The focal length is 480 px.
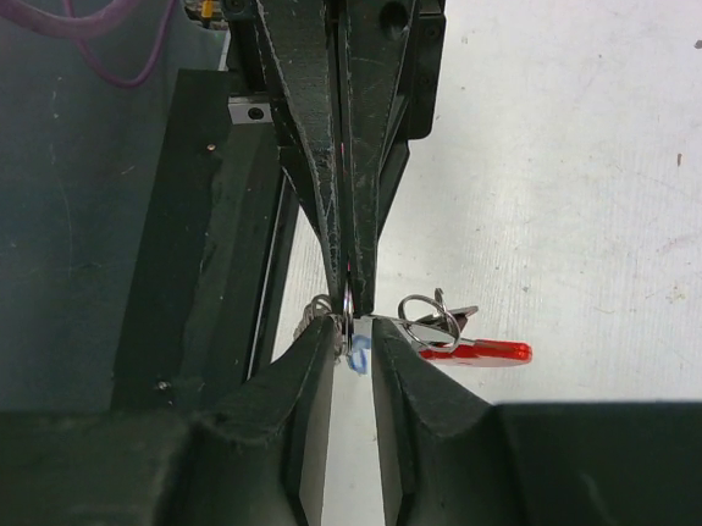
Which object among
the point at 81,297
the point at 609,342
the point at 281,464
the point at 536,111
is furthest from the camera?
the point at 81,297

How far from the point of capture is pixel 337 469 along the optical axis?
1.401 ft

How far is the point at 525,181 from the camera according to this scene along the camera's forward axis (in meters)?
0.447

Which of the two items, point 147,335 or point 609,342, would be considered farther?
point 147,335

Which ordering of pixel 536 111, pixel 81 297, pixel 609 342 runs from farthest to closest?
1. pixel 81 297
2. pixel 536 111
3. pixel 609 342

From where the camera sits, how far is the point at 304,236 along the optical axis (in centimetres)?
47.1

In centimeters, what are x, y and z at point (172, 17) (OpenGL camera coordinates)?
(-19.8, 27.4, -53.7)

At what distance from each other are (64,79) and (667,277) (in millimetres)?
653

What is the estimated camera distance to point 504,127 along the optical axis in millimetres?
459

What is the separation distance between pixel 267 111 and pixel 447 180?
299 mm

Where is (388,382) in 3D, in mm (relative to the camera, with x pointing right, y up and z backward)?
(8, -24, -95)

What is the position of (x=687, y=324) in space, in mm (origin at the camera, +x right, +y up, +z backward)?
(291, -53, -404)

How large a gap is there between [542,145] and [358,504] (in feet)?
1.212

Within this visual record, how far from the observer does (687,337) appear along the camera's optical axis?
15.84 inches

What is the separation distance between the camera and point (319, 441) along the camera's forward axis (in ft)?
0.335

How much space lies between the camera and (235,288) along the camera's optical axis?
0.472m

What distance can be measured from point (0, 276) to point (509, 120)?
549 mm

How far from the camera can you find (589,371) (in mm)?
410

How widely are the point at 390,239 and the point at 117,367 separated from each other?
29.5 cm

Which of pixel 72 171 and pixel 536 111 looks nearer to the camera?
pixel 536 111

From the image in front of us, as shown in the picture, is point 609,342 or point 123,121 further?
point 123,121

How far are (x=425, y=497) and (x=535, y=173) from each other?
17.27 inches

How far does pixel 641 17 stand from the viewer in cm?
45.7
